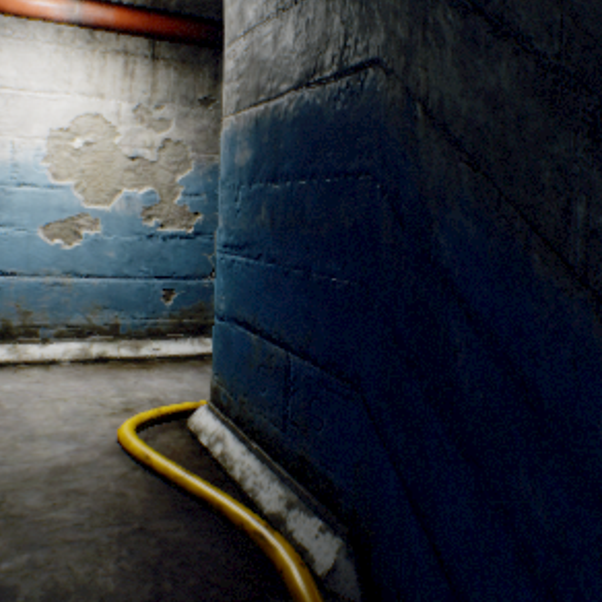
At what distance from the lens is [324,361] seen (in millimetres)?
2233

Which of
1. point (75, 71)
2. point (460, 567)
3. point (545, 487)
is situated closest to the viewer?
point (545, 487)

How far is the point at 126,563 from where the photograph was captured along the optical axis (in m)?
2.16

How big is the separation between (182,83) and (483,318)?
4068mm

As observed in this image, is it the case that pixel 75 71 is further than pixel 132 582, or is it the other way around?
pixel 75 71

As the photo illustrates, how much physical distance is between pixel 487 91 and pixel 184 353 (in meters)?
4.02

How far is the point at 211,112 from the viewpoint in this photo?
200 inches

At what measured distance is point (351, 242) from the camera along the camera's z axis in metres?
2.06

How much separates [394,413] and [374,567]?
474mm

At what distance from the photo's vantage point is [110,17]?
4.42 m

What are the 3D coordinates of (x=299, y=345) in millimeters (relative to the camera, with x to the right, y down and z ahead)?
(-3, 152, 2412)

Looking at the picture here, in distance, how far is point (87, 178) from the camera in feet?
15.7

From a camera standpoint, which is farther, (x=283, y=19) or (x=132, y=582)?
(x=283, y=19)

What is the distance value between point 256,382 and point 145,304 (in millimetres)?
2501

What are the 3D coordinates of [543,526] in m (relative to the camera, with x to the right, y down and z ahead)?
(0.49, 0.45, 1.36)

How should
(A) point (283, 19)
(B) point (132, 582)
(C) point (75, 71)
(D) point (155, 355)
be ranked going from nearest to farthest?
(B) point (132, 582), (A) point (283, 19), (C) point (75, 71), (D) point (155, 355)

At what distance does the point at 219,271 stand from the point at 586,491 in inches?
89.5

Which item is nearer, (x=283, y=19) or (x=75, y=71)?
(x=283, y=19)

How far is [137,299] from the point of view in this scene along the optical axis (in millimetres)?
5043

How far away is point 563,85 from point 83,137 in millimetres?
4107

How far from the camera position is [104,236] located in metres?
4.88

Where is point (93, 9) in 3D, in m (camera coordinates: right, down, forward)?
(-1.41, -1.99, 4.34)

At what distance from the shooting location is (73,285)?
4.84 meters
